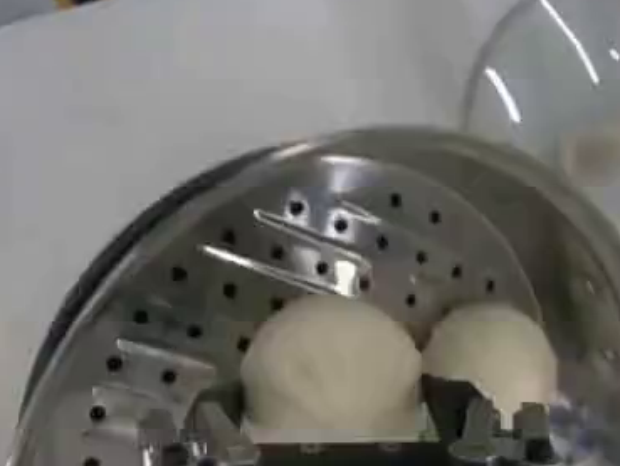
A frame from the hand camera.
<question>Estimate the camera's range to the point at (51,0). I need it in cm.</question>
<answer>77.7</answer>
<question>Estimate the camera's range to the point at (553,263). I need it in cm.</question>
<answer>28.9</answer>
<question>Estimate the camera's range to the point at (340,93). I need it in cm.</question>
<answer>43.5</answer>
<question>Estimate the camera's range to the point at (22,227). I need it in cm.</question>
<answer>35.6</answer>
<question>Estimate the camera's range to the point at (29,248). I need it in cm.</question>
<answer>35.7</answer>
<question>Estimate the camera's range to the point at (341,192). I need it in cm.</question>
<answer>26.9</answer>
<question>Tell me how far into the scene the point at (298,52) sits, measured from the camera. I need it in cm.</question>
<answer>42.3</answer>
